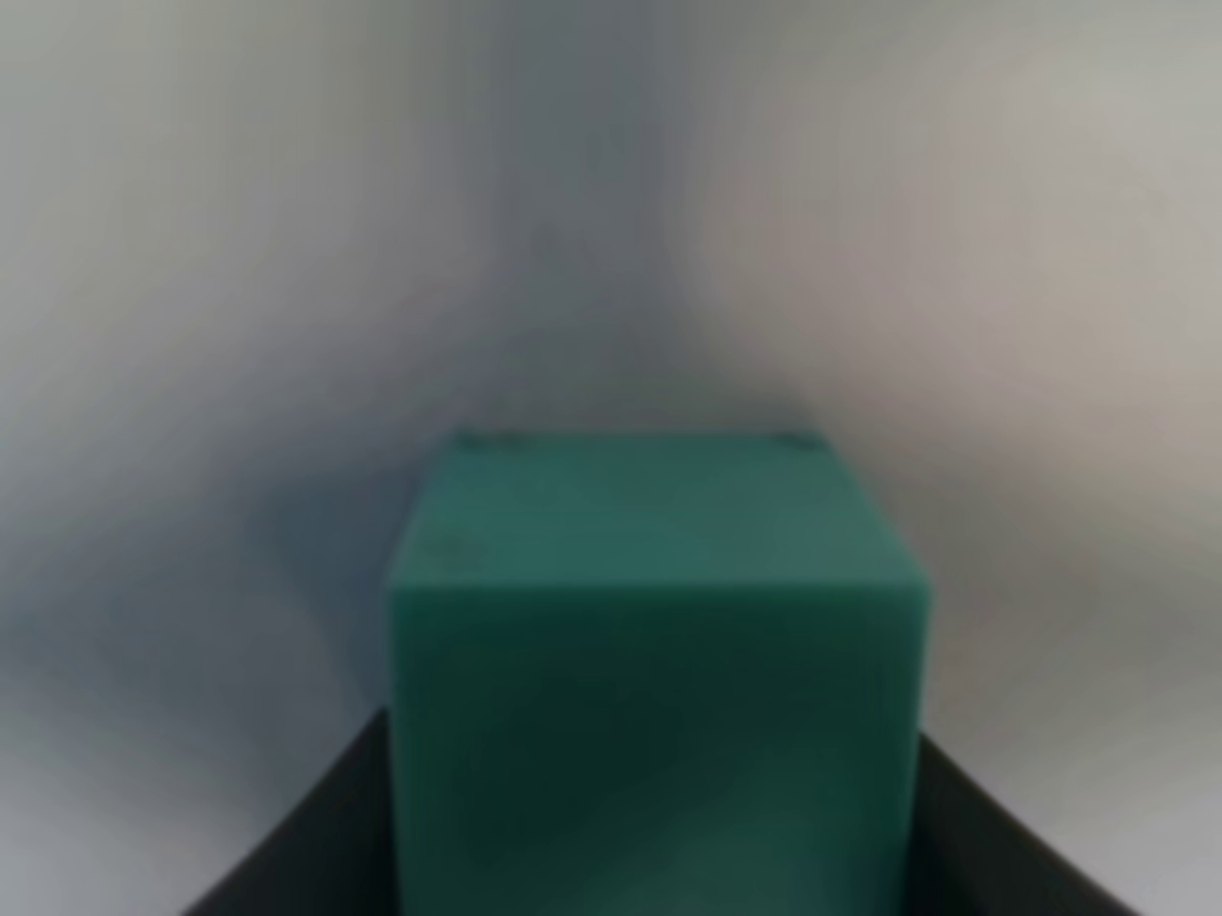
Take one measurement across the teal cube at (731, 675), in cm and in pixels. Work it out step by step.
Real size ≈ 4.1 cm
Endpoints: (392, 675), (921, 675)
Size in pixels = 921 − 392 = 529 px
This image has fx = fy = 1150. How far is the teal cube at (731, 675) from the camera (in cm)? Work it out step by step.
Distance from the camera = focal length × real size ÷ size in pixels = 1150 × 4.1 ÷ 529 = 8.9 cm
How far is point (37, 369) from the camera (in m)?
0.113
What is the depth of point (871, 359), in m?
0.113
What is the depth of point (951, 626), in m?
0.123
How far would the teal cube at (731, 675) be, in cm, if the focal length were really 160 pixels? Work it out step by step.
Distance from the camera = focal length × real size ÷ size in pixels = 160 × 4.1 ÷ 529 = 1.2 cm
